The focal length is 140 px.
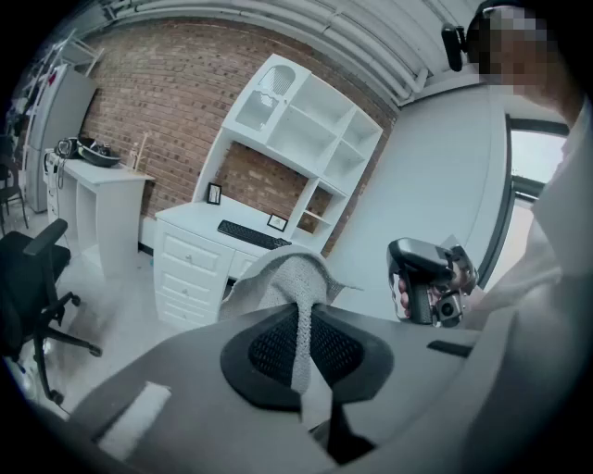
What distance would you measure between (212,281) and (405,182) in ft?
4.931

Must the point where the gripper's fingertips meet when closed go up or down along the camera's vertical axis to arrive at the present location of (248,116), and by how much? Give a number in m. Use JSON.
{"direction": "up", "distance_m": 0.789}

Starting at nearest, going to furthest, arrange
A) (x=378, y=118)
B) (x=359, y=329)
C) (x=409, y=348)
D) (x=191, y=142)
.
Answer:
(x=409, y=348)
(x=359, y=329)
(x=191, y=142)
(x=378, y=118)

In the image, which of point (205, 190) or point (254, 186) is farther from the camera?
point (254, 186)

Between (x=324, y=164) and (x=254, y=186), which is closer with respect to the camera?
(x=324, y=164)

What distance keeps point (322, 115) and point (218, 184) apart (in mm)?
1062

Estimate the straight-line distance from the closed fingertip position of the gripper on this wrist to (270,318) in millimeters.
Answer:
41

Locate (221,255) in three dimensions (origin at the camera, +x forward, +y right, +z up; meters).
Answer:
(0.580, -0.342, -0.087)

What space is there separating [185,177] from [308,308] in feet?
4.557

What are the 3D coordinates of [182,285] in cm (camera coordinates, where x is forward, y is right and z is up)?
(58.3, -59.6, -25.9)

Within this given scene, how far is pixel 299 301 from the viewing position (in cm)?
9.6

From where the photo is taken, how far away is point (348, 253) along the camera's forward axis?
4.245 feet

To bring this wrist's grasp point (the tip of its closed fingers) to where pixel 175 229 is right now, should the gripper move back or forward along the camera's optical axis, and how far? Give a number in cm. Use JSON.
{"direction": "forward", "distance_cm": 38.1}

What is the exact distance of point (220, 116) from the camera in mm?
845

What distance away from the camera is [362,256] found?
113.2 cm

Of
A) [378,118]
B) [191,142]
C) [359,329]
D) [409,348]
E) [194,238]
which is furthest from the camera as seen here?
[378,118]

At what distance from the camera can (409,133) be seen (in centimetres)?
99.0

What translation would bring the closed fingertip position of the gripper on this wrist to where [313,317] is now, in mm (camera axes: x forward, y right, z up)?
(-19, 3, -4)

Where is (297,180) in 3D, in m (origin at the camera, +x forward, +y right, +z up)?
(1.185, -0.004, 0.491)

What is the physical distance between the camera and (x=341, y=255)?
4.497ft

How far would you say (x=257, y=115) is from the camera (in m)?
0.693

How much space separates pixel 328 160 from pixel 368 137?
21.92 inches

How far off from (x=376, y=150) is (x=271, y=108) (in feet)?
3.858

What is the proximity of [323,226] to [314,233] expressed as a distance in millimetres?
137

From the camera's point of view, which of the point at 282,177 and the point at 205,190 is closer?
the point at 205,190

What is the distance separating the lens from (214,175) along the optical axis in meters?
0.932

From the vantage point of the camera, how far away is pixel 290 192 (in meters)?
1.208
